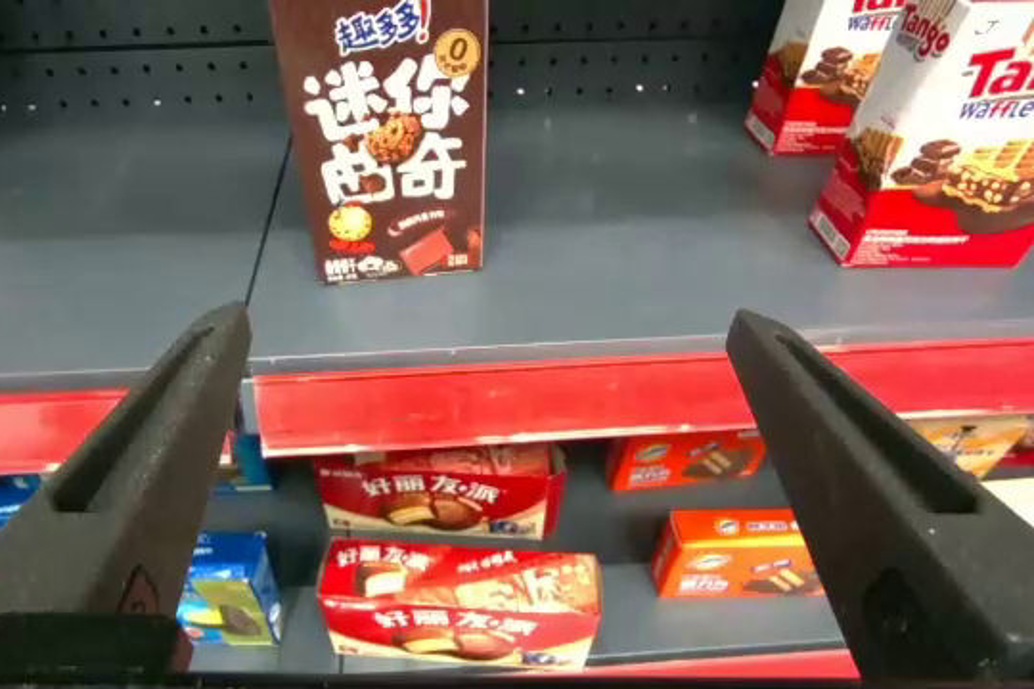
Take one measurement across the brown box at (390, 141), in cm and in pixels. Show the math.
Physical size ≈ 8.5 cm
Edge pixels: (295, 141), (483, 141)
Apparent size = 483 - 295 = 188 px
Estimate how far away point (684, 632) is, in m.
0.593
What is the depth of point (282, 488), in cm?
69.1
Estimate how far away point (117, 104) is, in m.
0.478
